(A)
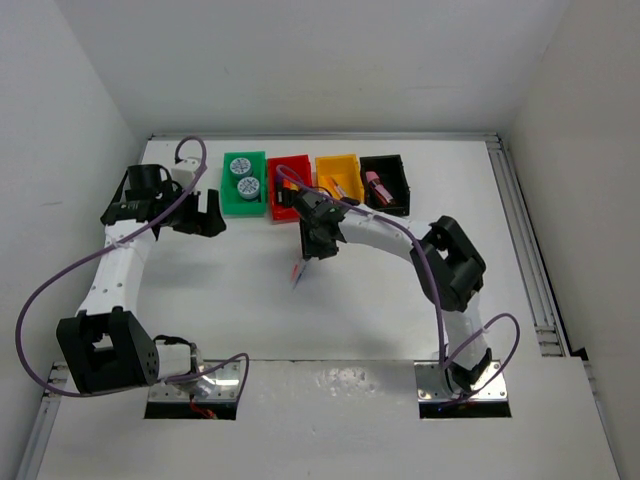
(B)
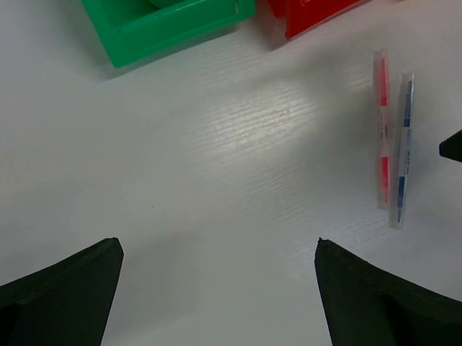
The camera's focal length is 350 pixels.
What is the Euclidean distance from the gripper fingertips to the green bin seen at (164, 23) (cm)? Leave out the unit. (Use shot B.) 18.9
